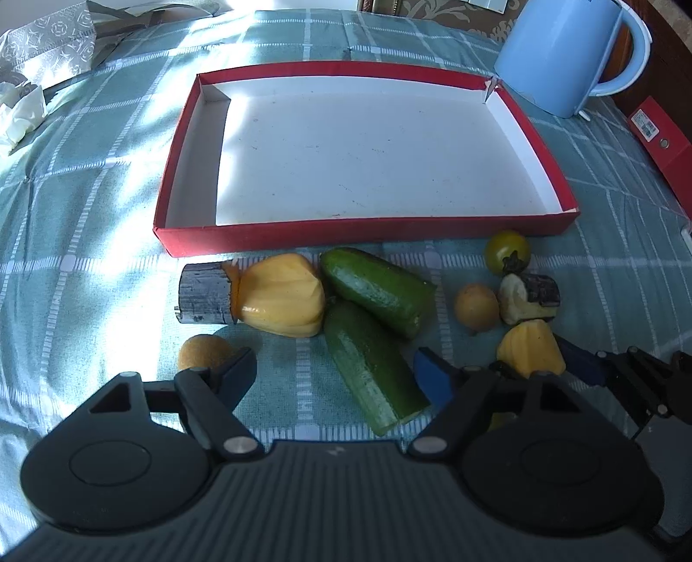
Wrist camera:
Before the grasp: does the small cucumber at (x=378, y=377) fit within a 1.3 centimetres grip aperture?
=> no
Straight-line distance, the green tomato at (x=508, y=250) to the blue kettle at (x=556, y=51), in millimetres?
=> 352 millimetres
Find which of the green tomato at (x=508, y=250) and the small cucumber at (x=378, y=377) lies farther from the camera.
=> the green tomato
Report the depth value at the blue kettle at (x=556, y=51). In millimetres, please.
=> 278 millimetres
